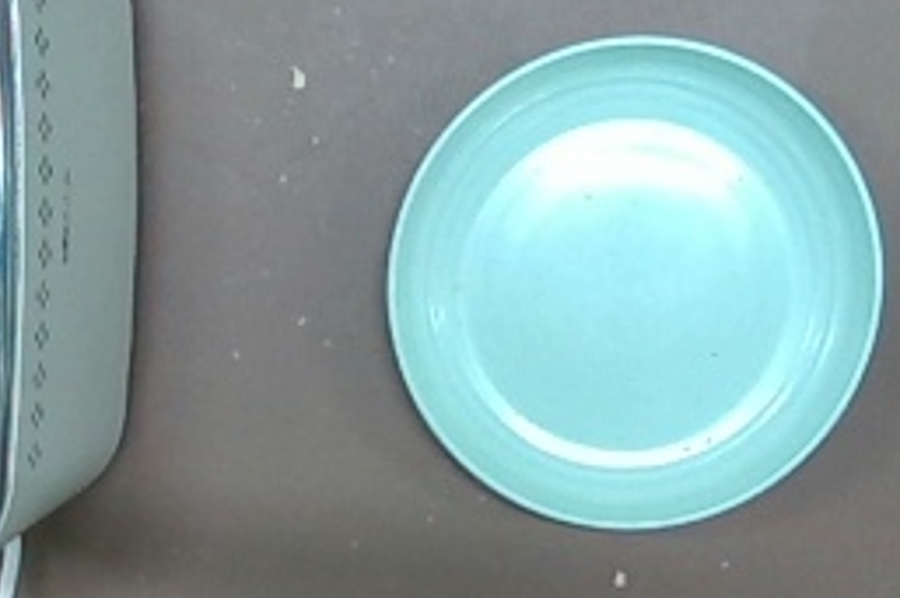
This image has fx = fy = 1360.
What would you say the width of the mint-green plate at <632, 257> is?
The width of the mint-green plate at <632, 257> is 19.8 cm.
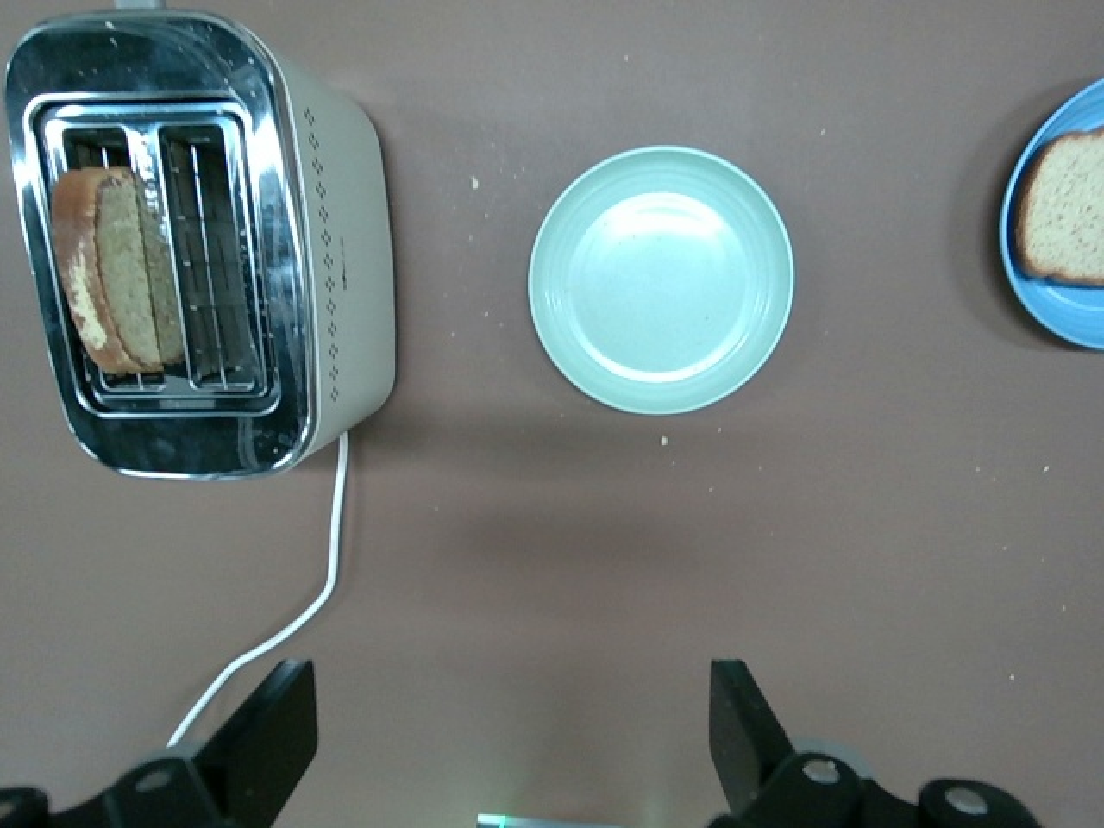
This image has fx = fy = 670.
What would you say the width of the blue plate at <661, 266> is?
The width of the blue plate at <661, 266> is 19.7 cm.
